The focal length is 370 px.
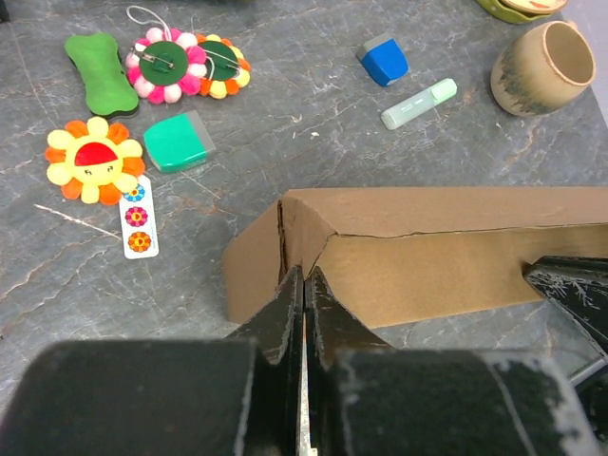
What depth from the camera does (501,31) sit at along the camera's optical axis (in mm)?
531

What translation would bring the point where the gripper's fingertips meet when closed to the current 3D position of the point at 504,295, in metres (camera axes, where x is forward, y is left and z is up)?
(0.058, -0.111, -0.019)

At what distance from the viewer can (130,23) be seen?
343mm

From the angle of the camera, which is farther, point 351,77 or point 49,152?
point 351,77

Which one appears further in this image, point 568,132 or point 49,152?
point 568,132

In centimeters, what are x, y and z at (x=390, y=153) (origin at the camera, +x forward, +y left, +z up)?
(41.8, -9.1, 8.5)

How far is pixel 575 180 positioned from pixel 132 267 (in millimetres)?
577

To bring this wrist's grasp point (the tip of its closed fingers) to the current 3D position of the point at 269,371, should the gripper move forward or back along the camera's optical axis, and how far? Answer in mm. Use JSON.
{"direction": "back", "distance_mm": 108}

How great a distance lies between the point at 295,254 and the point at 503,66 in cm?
43.9

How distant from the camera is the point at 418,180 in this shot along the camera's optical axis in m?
0.424

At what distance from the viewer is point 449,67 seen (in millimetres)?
479

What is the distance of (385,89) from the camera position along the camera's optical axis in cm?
43.3

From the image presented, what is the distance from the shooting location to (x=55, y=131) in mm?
282

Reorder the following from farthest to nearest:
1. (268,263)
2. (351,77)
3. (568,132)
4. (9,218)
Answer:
(568,132), (351,77), (9,218), (268,263)

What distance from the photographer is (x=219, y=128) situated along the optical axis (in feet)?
1.158

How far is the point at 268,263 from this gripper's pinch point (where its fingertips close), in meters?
0.051

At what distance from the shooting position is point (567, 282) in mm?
193

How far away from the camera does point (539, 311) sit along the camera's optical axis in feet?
1.478

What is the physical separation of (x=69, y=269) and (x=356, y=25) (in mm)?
395

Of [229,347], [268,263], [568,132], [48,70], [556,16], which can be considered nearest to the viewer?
[229,347]

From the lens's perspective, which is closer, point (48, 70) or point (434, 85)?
point (48, 70)

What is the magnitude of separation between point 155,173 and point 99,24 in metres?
0.147

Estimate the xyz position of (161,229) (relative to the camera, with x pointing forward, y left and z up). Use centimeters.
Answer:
(31.7, 12.6, 0.0)

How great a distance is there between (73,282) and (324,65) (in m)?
0.324

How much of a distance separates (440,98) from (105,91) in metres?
0.355

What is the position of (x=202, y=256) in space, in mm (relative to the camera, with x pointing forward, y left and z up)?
(324, 93, -24)

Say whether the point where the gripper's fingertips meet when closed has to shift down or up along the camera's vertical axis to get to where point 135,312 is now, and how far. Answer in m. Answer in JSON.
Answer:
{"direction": "down", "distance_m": 0.048}
